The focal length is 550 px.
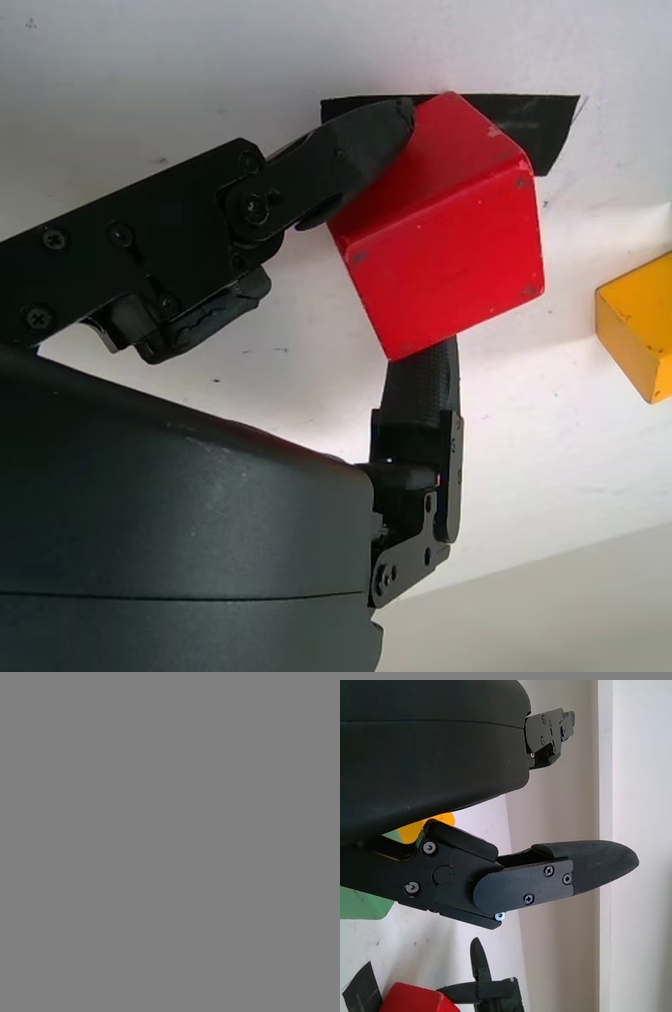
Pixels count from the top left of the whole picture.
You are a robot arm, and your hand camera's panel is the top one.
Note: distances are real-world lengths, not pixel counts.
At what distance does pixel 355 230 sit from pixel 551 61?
104 mm

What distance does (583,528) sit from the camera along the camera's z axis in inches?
25.95

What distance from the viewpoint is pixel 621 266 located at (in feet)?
0.85

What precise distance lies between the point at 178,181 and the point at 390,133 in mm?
48

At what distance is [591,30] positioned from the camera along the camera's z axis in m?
0.16

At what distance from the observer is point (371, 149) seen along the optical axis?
109mm

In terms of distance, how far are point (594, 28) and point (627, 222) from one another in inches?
3.81

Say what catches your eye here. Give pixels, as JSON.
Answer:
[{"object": "red block", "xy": [443, 225]}]

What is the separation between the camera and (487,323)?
0.863 ft

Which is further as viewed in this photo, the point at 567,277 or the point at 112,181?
the point at 567,277

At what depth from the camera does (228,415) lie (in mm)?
252

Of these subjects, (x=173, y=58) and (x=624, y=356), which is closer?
(x=173, y=58)

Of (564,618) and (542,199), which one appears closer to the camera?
(542,199)

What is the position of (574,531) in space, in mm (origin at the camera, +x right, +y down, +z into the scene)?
(285, 234, 657)

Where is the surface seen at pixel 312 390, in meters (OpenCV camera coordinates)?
(-0.011, 0.026, 0.260)

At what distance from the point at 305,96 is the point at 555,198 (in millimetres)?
112

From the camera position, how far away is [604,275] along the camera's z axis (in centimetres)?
26.0

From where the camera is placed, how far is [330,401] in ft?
0.89
